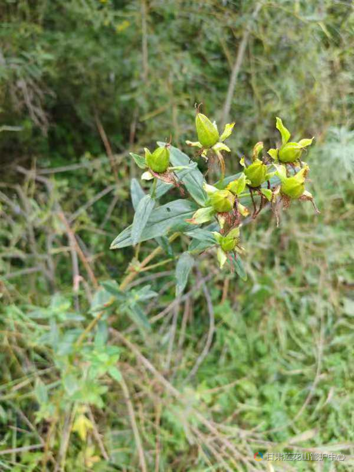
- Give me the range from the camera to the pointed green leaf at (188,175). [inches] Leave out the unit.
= 13.8
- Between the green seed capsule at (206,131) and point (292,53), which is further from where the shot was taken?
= point (292,53)
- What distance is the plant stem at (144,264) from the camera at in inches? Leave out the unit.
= 15.0
